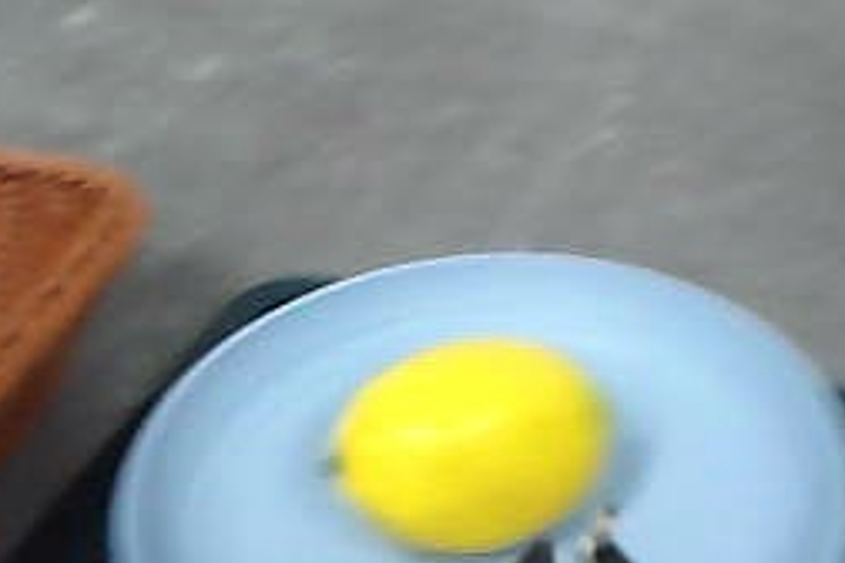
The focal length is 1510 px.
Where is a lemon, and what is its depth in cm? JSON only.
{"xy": [471, 444], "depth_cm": 38.3}
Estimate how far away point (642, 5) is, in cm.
69.6
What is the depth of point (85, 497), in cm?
43.7
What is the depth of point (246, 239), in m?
0.55
